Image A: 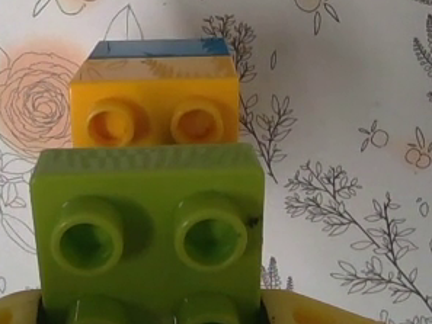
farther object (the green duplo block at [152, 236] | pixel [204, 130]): Pixel [204, 130]
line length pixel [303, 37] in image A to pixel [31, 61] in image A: 87 mm
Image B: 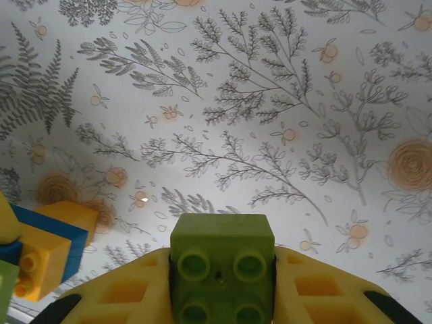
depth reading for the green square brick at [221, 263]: 78 mm
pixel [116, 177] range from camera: 221 mm
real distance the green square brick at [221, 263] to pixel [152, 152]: 153 mm
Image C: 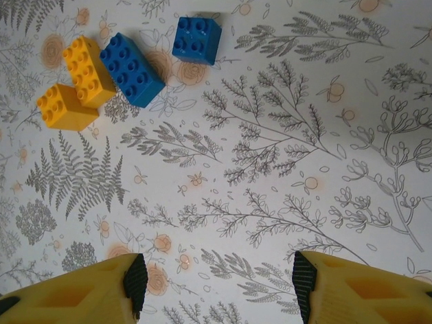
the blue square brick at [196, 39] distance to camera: 213 mm
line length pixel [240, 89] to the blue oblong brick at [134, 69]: 95 mm
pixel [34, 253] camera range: 328 mm
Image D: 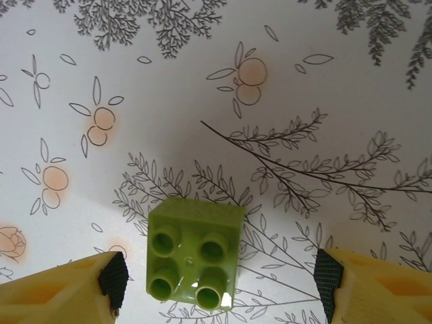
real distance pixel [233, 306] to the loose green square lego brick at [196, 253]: 41 mm
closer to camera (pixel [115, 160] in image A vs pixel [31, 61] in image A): Pixel [115, 160] in image A
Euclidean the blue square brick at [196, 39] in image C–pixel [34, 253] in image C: 318 mm
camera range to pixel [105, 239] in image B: 226 mm
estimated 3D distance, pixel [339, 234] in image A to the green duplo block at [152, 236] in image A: 134 mm
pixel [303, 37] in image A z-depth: 177 mm
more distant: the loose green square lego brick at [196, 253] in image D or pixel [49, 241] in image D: Pixel [49, 241] in image D
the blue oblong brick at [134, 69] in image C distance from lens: 233 mm
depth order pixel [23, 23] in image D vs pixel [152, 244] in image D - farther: Pixel [23, 23] in image D
